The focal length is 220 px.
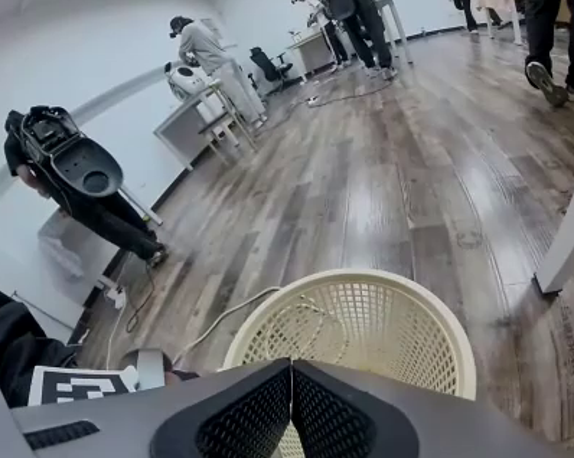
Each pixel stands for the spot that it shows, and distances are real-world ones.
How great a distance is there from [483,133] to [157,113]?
10.760 feet

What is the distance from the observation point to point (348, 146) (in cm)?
110.8

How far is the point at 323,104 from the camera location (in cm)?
196.3

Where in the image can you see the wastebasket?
[384,316]

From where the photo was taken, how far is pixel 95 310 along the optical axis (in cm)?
149.7

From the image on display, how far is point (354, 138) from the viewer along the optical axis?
1.142 meters

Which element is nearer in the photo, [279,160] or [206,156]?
[279,160]

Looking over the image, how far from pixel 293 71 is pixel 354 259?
4921mm

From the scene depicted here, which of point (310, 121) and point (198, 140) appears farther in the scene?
point (198, 140)

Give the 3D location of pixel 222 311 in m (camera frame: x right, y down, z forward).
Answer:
(-0.231, 0.293, 0.724)

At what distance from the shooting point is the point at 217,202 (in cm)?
149.3

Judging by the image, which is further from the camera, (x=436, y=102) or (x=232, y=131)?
(x=232, y=131)

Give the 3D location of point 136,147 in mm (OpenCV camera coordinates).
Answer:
(-1764, -990, 2240)

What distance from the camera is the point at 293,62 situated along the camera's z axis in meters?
3.977

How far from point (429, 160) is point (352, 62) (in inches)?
149.87

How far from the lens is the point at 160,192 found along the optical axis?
2485 millimetres

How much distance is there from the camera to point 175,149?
2.635 metres

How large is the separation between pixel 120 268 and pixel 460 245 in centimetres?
248.6
